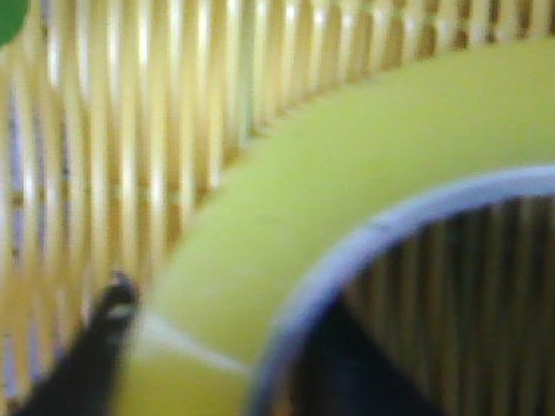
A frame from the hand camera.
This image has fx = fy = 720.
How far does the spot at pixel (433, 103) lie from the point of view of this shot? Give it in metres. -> Approx. 0.092 m.
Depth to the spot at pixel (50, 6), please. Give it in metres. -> Approx. 0.133 m.
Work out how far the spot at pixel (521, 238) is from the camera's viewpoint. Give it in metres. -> Approx. 0.145 m.
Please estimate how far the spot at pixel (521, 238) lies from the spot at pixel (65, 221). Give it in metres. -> Approx. 0.089 m.
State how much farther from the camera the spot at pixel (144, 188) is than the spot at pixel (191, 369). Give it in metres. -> Approx. 0.046 m.
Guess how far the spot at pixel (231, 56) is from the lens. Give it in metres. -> Approx. 0.136 m.
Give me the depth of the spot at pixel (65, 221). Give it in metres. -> Approx. 0.142 m.
